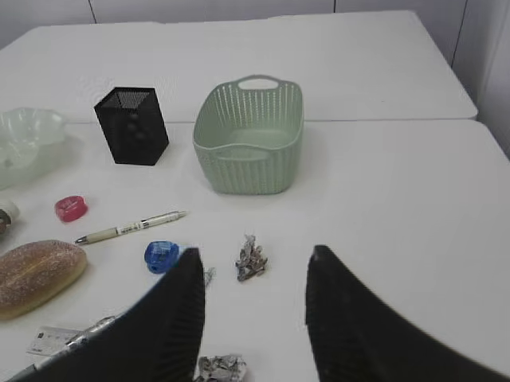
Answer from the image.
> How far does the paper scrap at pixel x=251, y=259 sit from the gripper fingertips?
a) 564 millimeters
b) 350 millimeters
b)
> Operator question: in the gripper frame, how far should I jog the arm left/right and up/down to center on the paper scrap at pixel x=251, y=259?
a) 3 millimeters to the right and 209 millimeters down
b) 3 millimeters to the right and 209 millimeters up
a)
